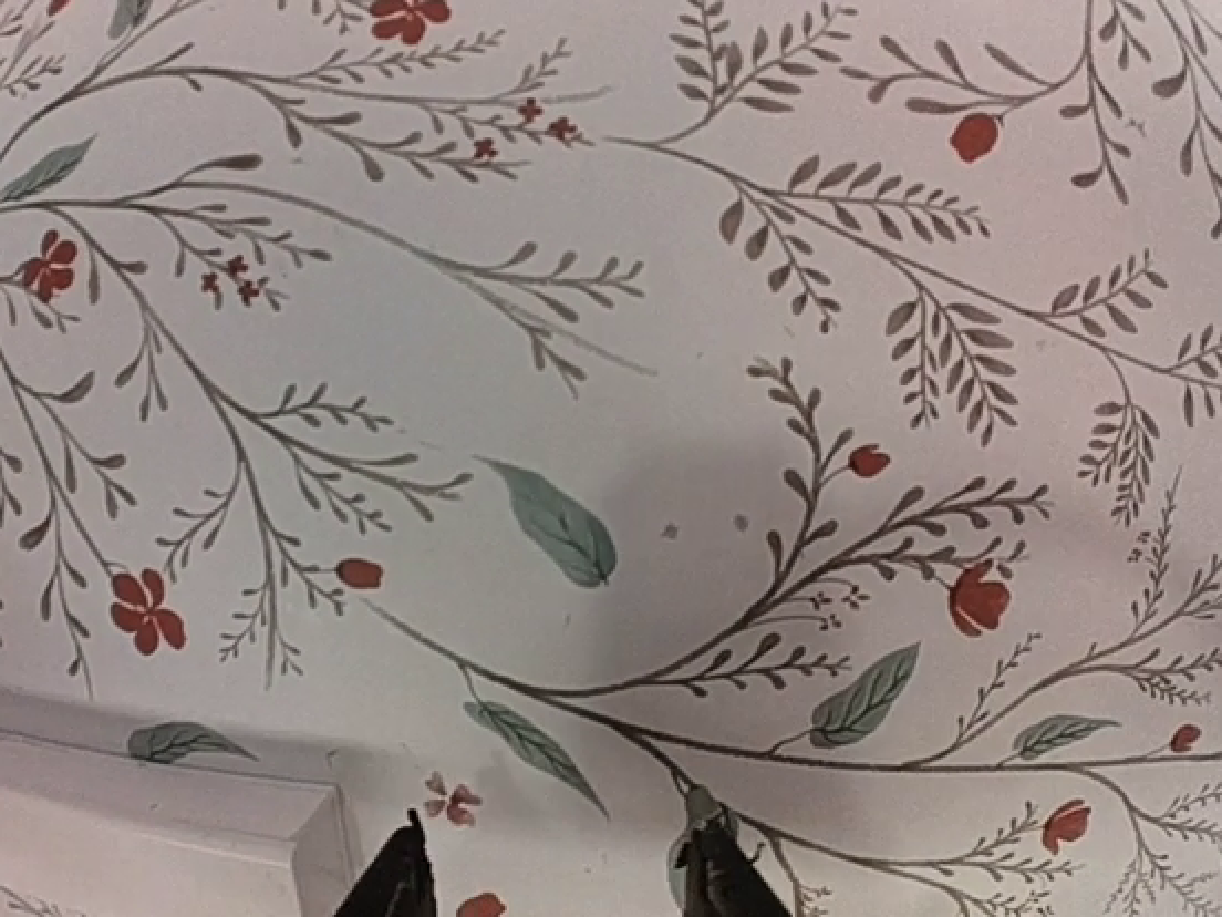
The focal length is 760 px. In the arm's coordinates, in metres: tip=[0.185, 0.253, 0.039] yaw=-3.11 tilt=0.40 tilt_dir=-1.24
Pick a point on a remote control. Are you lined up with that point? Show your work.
Remote control: at (705, 847)
Going straight down, the gripper lands at: (578, 761)
Error right in the picture: about 0.019 m
Error up in the picture: about 0.006 m (measured in the arm's xy plane; from this camera angle, the point appears below the landing spot)
Picture right, in the arm's axes = (cos(yaw), sin(yaw)) = (cos(-3.11), sin(-3.11)) = (-1.000, -0.032)
Picture up, in the arm's axes = (-sin(yaw), cos(yaw)) = (0.032, -1.000)
Move = error right * picture right + error up * picture up = 0.019 * (-1.000, -0.032) + 0.006 * (0.032, -1.000) = (-0.019, -0.007) m
Target = tip + move = (0.185, 0.253) + (-0.019, -0.007) = (0.166, 0.246) m
Distance to move = sqrt((-0.019)^2 + (-0.007)^2) = 0.02025 m
Lined up (within 0.02 m)? 0.02025 >= 0.02, so no
